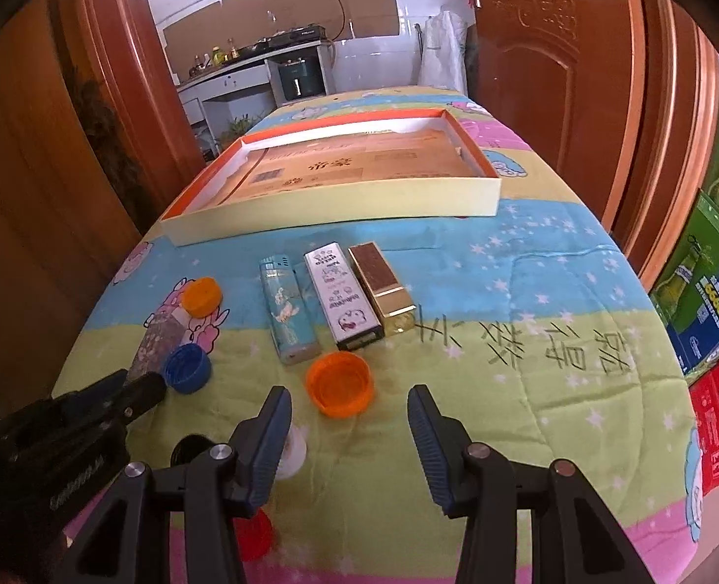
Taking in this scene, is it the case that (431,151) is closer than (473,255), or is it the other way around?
(473,255)

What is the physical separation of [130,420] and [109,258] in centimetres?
26.3

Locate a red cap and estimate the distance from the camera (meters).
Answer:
[255,535], 0.086 meters

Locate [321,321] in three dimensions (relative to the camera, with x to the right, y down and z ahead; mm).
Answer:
(-22, 17, 170)

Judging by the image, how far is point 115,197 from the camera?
276 mm

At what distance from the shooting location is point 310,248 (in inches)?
8.57

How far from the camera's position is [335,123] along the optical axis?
0.374 meters

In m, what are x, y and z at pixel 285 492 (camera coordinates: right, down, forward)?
(-0.032, 0.087, 0.107)

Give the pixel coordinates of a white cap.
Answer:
(291, 451)

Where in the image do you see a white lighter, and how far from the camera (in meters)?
(345, 295), 0.167 meters

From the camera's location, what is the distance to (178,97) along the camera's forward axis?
35.7cm

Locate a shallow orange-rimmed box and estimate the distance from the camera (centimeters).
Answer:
[335,200], 22.0 centimeters

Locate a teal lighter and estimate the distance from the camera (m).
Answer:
(289, 310), 0.167 m

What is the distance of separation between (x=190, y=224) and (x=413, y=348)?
0.220 metres

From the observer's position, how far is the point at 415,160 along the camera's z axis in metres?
0.288

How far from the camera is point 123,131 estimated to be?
270 millimetres

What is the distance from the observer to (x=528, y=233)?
200 millimetres

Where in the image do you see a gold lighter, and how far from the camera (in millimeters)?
(381, 281), 164 millimeters

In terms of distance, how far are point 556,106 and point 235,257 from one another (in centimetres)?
84.3

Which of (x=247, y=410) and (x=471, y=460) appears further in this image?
(x=247, y=410)

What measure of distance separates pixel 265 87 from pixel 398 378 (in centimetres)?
220.2

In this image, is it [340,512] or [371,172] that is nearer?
[340,512]

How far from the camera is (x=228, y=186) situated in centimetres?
33.1
